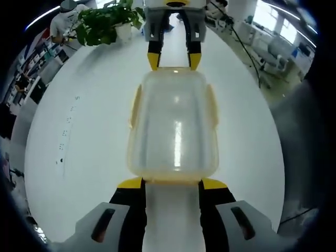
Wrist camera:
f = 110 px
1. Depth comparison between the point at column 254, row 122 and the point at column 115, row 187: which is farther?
the point at column 254, row 122
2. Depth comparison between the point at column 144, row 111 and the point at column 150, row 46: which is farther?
the point at column 144, row 111
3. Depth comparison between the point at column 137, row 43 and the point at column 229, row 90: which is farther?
the point at column 137, row 43
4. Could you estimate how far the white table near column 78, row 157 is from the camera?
18.4 cm
